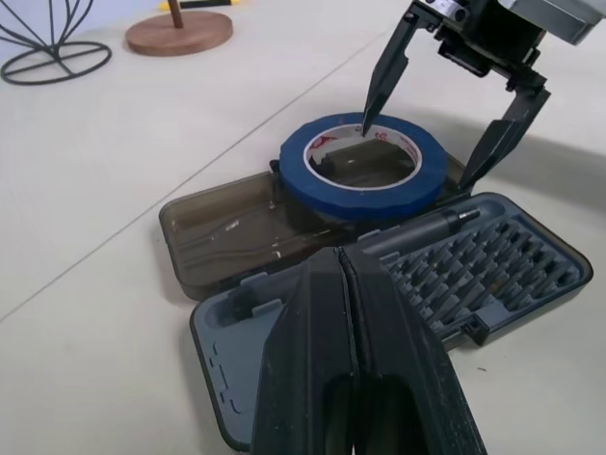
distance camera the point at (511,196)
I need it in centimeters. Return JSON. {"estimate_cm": 25.5}
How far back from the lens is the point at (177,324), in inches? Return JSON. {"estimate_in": 7.7}
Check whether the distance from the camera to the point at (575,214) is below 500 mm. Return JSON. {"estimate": true}
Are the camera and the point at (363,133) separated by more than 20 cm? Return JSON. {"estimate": true}
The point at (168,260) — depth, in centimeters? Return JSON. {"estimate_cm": 22.8}
